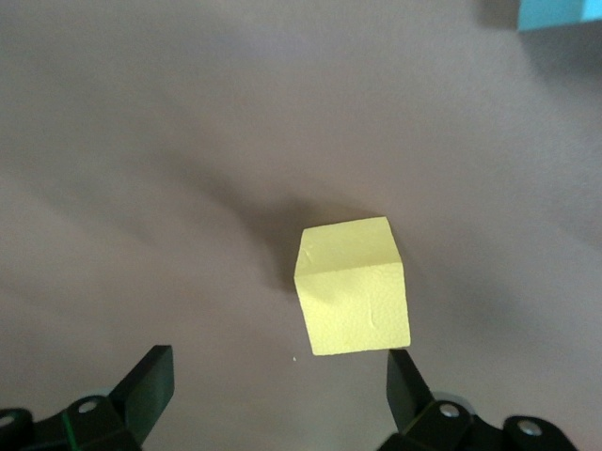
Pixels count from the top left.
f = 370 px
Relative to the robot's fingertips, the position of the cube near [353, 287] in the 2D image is higher.
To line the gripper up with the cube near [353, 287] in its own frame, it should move 1 in to the right and 1 in up.
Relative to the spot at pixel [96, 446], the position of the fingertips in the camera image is higher.
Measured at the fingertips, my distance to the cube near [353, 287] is 2 in.
